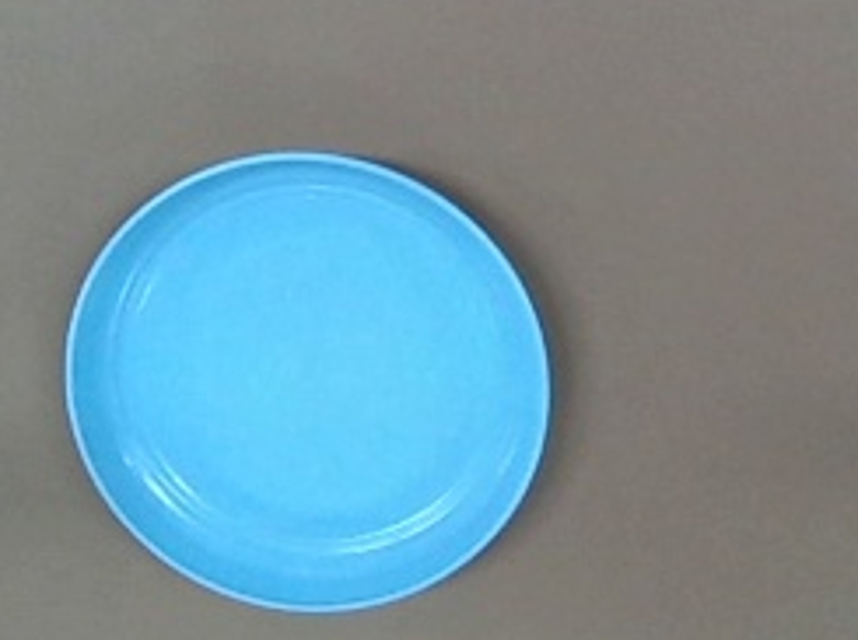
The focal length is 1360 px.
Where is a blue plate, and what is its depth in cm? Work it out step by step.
Position in the image: (306, 344)
Endpoints: (68, 382), (548, 382)
Size in the image = 548 - 68 = 480 px
Actual size ≈ 20.1 cm
Depth = focal length × actual size / size in the image = 1360 × 20.1 / 480 = 57.0 cm
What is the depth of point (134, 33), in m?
0.55
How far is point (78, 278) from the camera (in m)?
0.57
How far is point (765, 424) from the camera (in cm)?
58.0
